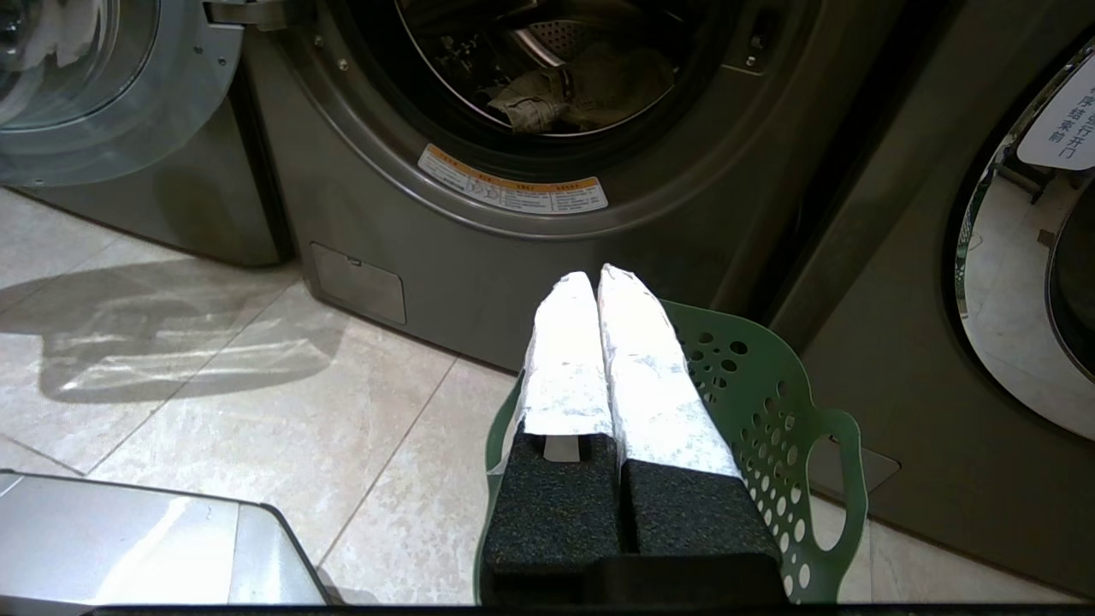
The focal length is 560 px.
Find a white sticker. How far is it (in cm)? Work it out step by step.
Pixel: (568, 198)
Opposite edges: (418, 166), (607, 204)
Size in the image = sqrt((607 - 418)^2 + (204 - 166)^2) = 193 px
True size: about 25.2 cm
Distance from the camera = focal length * true size / size in the image = 560 * 25.2 / 193 = 73.1 cm
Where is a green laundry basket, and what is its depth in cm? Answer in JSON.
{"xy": [747, 370], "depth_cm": 64.4}
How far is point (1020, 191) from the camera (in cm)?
45.7
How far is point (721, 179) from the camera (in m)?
0.573
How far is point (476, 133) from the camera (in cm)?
71.8
